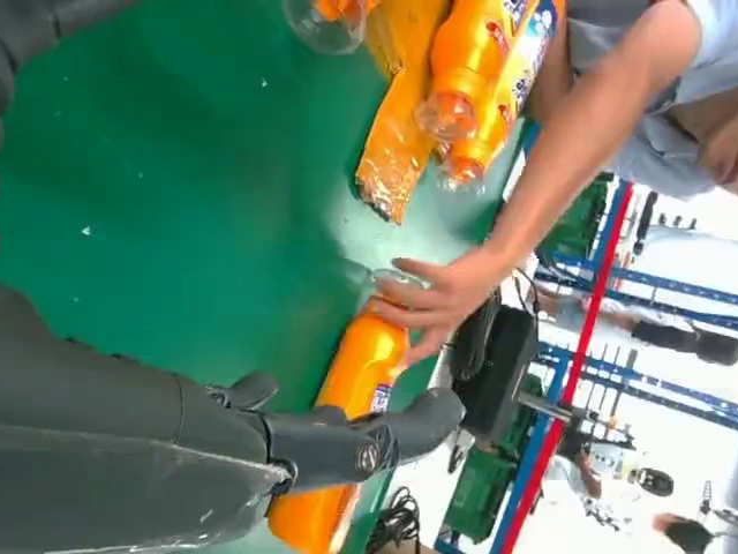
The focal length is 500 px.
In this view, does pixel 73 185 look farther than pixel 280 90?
No

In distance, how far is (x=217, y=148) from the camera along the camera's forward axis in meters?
0.332

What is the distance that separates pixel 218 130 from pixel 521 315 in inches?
31.53

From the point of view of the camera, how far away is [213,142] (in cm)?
32.9

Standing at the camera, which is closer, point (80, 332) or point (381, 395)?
point (80, 332)

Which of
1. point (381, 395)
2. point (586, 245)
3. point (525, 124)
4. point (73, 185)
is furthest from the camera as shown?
point (586, 245)

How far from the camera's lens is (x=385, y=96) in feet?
1.628

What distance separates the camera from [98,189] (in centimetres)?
26.7

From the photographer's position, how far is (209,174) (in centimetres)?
33.3

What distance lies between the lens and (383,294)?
21.24 inches

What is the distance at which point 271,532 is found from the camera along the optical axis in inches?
19.37

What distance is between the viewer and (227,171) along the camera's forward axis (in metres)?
0.346

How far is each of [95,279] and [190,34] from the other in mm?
157

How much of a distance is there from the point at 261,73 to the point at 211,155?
0.234ft

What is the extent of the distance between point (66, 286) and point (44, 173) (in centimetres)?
6.3

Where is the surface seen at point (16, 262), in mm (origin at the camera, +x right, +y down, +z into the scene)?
(-178, -7, 239)

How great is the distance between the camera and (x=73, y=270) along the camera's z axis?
267 millimetres

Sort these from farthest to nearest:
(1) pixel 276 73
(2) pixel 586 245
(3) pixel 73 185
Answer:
(2) pixel 586 245, (1) pixel 276 73, (3) pixel 73 185

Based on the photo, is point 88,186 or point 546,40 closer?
point 88,186

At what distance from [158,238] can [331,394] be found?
0.266 m

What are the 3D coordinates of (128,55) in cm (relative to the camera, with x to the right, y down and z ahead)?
(-13.0, -12.0, 26.1)

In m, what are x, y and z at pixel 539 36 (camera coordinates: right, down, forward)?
(0.207, -0.295, 0.622)

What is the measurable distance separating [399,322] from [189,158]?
0.282 m
